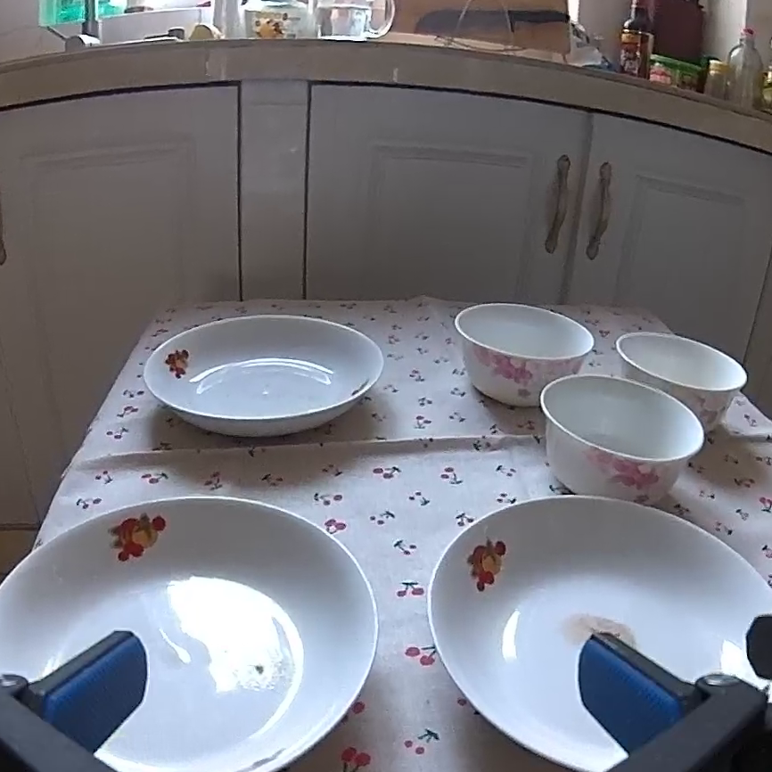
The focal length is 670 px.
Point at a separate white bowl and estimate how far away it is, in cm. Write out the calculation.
Position in the image: (502, 366)
Endpoints: (461, 348), (583, 363)
Size in pixels = √((583 − 461)² + (363 − 348)²) = 123 px
Real size ≈ 9.3 cm
Depth = focal length × real size / size in pixels = 670 × 9.3 / 123 = 50.7 cm
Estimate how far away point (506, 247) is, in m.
0.885
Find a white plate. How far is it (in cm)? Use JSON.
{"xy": [249, 608], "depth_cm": 32.2}
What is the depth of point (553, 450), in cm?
40.2
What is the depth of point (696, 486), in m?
0.431
